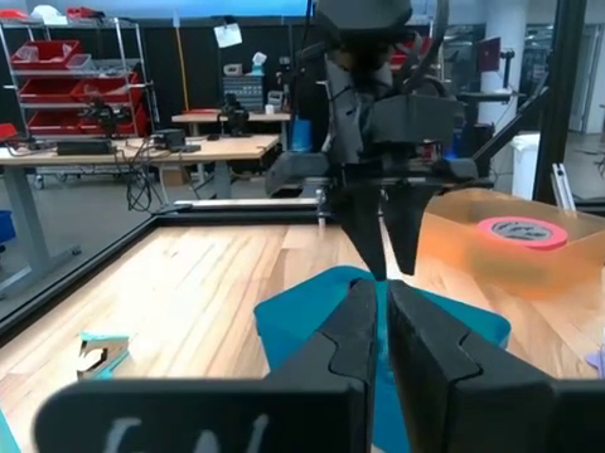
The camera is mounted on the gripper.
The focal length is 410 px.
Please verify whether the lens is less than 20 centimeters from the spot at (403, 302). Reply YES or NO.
YES
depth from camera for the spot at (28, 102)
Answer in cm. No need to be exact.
461 centimeters
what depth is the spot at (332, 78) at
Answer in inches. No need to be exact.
13 inches
